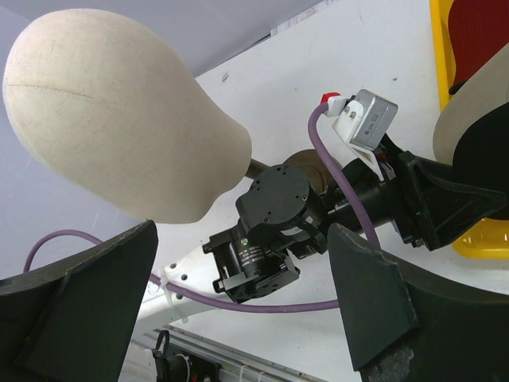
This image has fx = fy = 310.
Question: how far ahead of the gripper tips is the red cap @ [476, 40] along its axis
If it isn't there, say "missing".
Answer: roughly 32.9 centimeters

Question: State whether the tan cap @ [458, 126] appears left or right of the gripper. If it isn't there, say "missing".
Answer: right

